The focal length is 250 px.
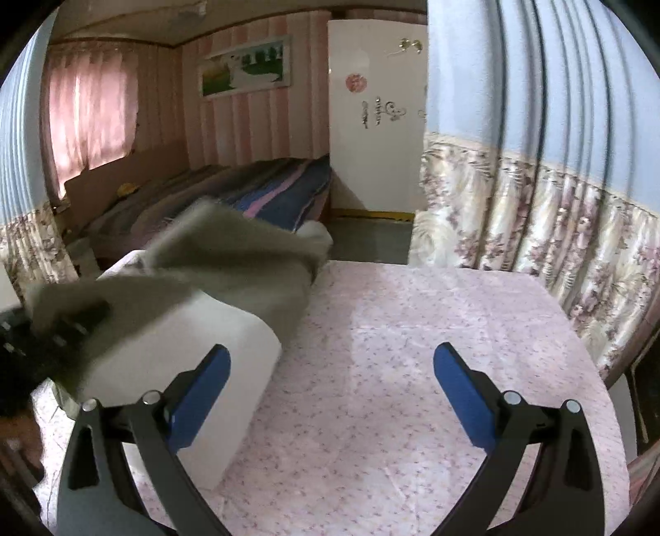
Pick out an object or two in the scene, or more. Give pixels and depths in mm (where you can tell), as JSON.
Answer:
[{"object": "tablecloth", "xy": [392, 330], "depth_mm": 316}, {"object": "white door", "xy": [375, 116], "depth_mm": 2046}, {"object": "garment", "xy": [230, 264]}]

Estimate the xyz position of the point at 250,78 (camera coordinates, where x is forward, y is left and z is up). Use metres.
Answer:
(2.358, 0.997, 2.371)

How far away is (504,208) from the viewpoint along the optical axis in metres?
0.38

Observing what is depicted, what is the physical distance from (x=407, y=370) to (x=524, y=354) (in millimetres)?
176

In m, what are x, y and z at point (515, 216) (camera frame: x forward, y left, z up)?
(0.382, -0.349, 0.103)

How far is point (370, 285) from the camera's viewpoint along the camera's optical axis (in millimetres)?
401

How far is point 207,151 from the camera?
2934 mm

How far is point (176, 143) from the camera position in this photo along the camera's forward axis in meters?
2.71

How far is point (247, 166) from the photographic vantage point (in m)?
2.61

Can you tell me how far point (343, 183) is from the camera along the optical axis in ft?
8.06

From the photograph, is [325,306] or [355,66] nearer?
[325,306]

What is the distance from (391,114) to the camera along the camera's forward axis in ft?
6.61

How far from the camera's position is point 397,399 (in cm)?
22.7

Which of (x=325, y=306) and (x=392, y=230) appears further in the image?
(x=392, y=230)

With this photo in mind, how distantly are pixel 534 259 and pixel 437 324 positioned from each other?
0.32 metres

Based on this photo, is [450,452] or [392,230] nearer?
[450,452]

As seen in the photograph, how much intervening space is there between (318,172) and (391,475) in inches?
86.84

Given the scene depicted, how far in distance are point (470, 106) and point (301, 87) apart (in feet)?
9.46
